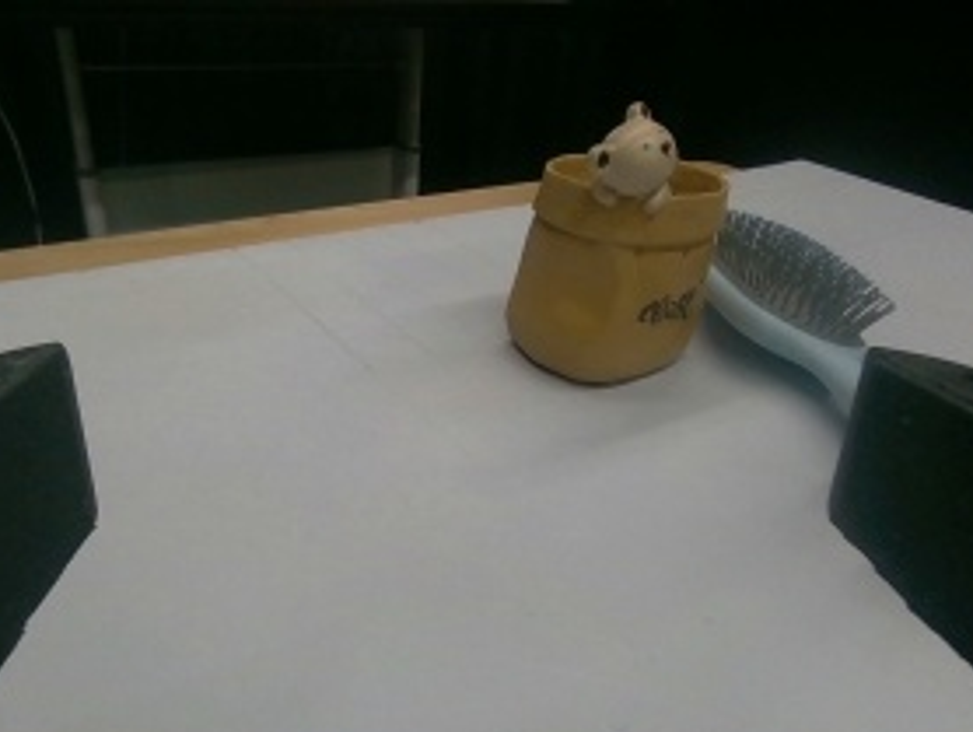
Prompt: To correct an aim that landed on the light blue hairbrush when the tan pouch was the target, which way in the image should it move, left or right?
1. right
2. left
Response: 2.

Prompt: If the robot finishes with the light blue hairbrush and moves on to the tan pouch, is its sideways motion in the image to the right or left?
1. left
2. right
Response: 1.

